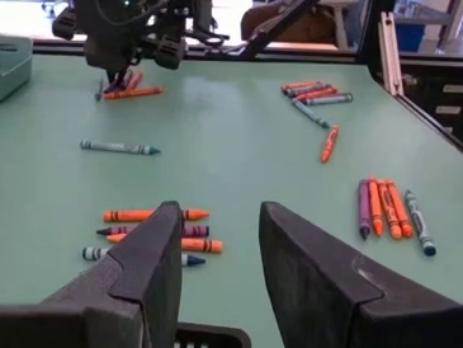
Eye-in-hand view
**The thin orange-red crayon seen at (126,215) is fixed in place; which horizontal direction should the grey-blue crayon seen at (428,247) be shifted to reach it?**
left

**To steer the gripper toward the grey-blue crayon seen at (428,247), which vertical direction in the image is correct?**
down

